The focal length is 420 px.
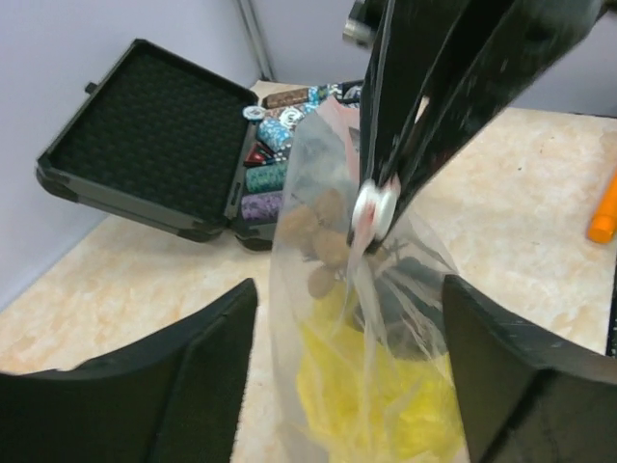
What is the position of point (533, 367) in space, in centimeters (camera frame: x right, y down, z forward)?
(4.0, 2.4, 7.0)

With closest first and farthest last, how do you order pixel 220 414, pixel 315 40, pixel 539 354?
pixel 539 354 < pixel 220 414 < pixel 315 40

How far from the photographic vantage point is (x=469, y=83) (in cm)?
12.6

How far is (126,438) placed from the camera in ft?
0.217

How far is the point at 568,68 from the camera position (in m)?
0.631

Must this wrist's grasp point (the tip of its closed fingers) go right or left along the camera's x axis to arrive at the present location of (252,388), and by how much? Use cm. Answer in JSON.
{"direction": "left", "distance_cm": 7.3}

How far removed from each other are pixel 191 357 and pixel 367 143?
4.25 inches

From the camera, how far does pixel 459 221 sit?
1.704 feet

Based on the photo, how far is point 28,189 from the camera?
24.74 inches

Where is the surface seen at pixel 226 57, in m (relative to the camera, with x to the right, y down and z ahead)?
(-0.167, -0.358, 0.874)

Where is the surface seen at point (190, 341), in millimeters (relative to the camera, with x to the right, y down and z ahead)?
(-25, 24, 92)

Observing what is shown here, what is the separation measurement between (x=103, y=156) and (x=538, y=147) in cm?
59.0

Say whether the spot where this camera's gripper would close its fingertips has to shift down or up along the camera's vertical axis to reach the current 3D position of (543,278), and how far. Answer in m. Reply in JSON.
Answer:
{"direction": "down", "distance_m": 0.033}

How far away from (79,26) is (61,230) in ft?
0.989

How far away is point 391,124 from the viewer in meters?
0.146

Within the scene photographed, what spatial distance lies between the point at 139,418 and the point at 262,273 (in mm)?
472

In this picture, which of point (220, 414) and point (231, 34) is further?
point (231, 34)

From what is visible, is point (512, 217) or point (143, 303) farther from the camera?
point (143, 303)

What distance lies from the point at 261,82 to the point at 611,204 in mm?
717

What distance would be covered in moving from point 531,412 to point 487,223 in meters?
0.475

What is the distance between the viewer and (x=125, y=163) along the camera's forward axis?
0.550 m

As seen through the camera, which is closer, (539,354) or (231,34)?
(539,354)

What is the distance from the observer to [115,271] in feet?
1.999

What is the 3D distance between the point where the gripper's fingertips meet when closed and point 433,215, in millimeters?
418

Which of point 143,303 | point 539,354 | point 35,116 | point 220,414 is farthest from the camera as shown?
point 35,116

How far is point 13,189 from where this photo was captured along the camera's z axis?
613 millimetres

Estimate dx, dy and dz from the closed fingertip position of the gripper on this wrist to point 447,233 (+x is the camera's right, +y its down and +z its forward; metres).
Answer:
(0.160, -0.016, 0.363)
